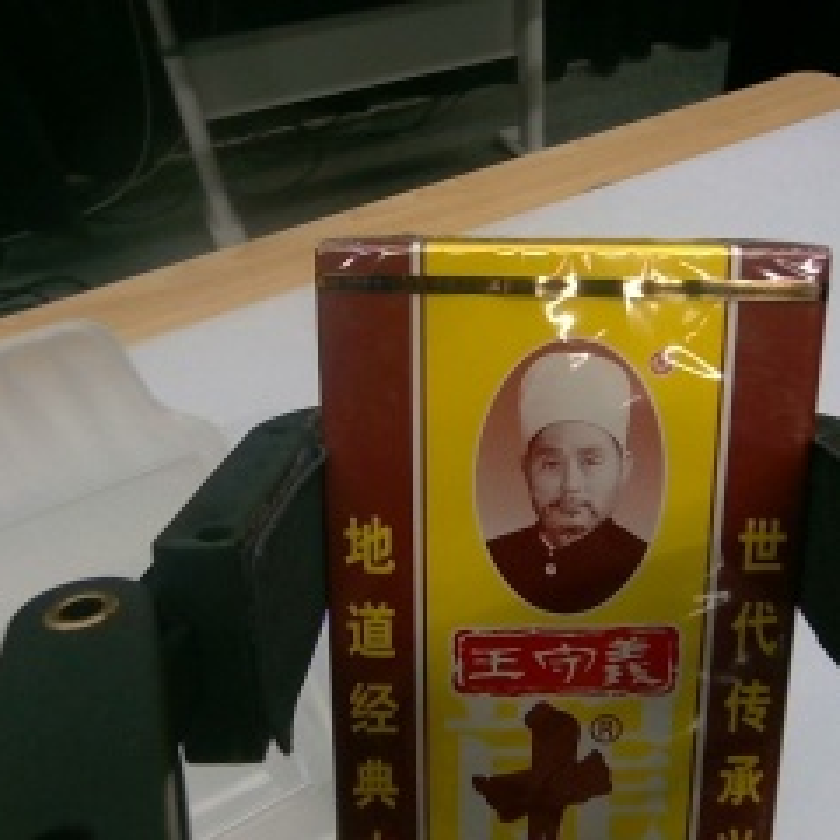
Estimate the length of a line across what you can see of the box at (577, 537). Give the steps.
True size ≈ 5.4 cm
Endpoints: (330, 537), (799, 537)
Apparent size = 799 − 330 = 469 px
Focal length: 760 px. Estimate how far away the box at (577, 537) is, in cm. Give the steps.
Depth = focal length × true size / apparent size = 760 × 5.4 / 469 = 8.8 cm
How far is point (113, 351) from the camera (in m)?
0.225
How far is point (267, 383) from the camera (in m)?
0.332
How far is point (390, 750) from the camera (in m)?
0.093
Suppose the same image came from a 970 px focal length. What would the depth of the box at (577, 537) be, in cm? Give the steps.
Depth = focal length × true size / apparent size = 970 × 5.4 / 469 = 11.2 cm
